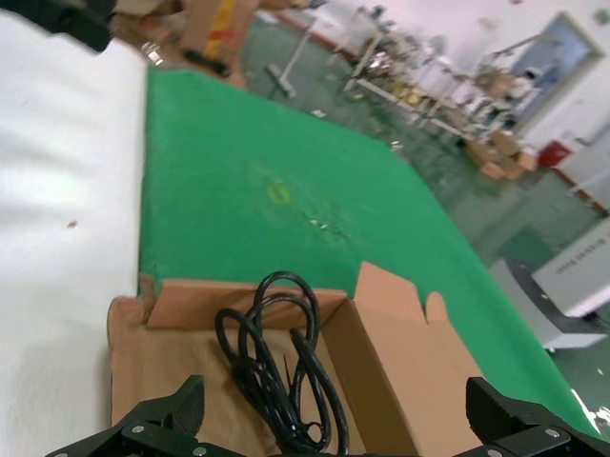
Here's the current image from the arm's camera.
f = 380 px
Operator: I'm trying to figure out if the point at column 418, row 123 or the point at column 558, row 182 is closer to the camera. Which?
Robot: point at column 418, row 123
Operator: How far is the point at column 178, row 318 from me, looking through this camera in m? A rough figure will do.
Robot: 0.3
Operator: How far away from the viewer does the point at column 561, row 229 sit in m? A rough figure will do.
Robot: 4.2
Operator: Estimate the true distance between the point at column 14, row 332 and the point at column 418, row 123. Report lengths in m. A rough figure will do.
Robot: 5.0
